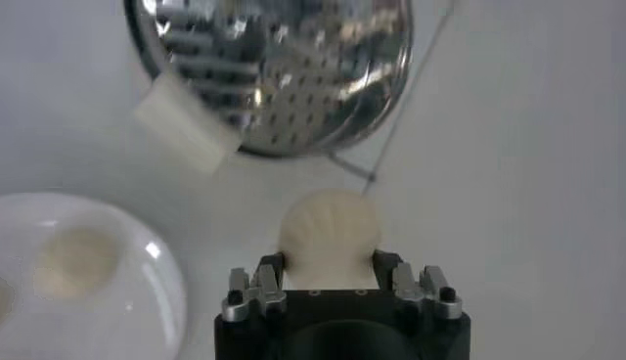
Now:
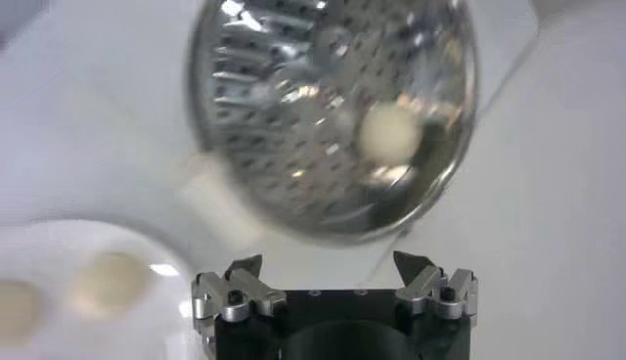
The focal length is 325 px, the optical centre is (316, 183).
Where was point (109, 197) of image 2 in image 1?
[68, 170]
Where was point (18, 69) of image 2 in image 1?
out of view
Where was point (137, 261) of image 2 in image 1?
[106, 235]
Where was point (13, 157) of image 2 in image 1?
out of view
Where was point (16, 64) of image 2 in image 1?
out of view
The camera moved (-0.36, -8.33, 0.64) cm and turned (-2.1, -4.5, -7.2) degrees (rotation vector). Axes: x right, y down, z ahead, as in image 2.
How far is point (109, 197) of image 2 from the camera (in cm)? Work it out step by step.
Same point in image 1: (68, 170)
Lens distortion: small
With the camera's turn undone = (68, 170) rotated by (2.1, 4.5, 7.2) degrees = (109, 131)
Disparity in y = 131 - 197 = -66 px
Pixels from centre = 131 - 183 = -52 px
Depth = (focal length * move down - pixels from centre * move ahead) / disparity = (325 * (-8.33) - (-52) * 0.64) / (-66) = (-2707.25 - (-33.28)) / (-66) = -2673.97 / (-66) = 40.5 cm
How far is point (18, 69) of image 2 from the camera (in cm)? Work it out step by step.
Same point in image 1: out of view, so can't triangulate
Depth ~ 36.0 cm
